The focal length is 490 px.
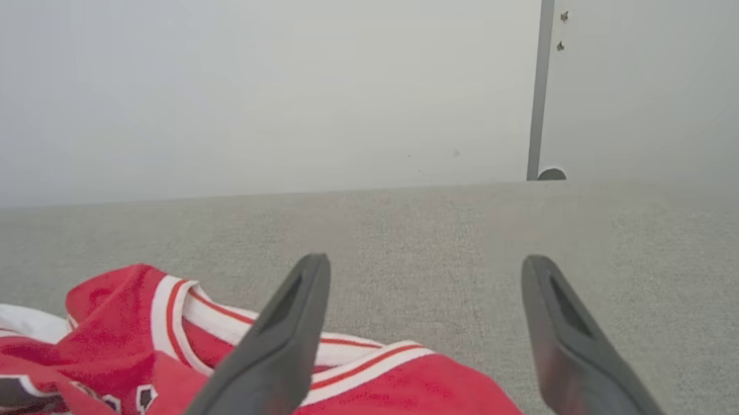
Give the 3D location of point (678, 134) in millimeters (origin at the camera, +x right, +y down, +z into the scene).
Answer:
(455, -106, 681)

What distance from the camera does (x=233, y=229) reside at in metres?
0.413

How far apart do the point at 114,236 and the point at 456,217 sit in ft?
0.912

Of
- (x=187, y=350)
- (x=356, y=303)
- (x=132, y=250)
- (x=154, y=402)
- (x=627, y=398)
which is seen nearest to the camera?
(x=627, y=398)

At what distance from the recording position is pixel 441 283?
1.067 ft

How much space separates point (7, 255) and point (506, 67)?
52.9cm

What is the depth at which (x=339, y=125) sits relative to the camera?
637 millimetres

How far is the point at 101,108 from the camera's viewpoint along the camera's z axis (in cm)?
62.8

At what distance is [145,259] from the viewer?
1.250 ft

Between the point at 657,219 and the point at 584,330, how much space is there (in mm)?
366

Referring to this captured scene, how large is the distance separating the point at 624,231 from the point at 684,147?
43.0 centimetres

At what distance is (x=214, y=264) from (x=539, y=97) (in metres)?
0.470

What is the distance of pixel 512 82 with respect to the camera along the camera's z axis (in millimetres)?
600

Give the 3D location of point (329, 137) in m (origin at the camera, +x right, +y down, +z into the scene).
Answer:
(-0.051, -0.090, 0.645)

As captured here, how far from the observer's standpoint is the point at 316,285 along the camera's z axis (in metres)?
0.102

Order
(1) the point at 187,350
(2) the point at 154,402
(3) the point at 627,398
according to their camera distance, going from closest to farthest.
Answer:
(3) the point at 627,398, (2) the point at 154,402, (1) the point at 187,350

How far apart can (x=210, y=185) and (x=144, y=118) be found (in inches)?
4.54

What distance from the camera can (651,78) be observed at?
0.640 m

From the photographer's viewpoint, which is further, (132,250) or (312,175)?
(312,175)

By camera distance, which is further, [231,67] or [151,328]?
[231,67]

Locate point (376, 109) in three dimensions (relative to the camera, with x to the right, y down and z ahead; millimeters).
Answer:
(9, -125, 624)

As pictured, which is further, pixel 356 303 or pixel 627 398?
pixel 356 303

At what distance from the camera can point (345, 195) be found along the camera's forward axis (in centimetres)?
45.7
